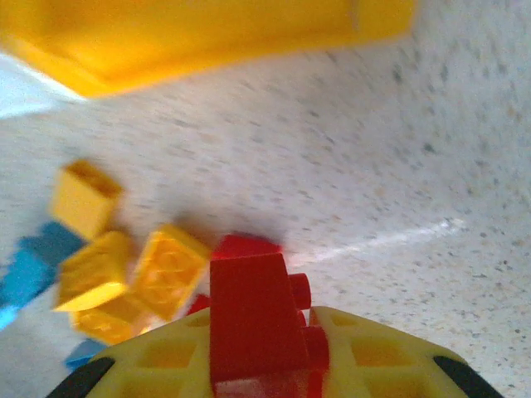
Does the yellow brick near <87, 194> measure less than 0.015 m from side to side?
No.
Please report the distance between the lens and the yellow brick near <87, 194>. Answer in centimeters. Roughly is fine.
About 18 cm.
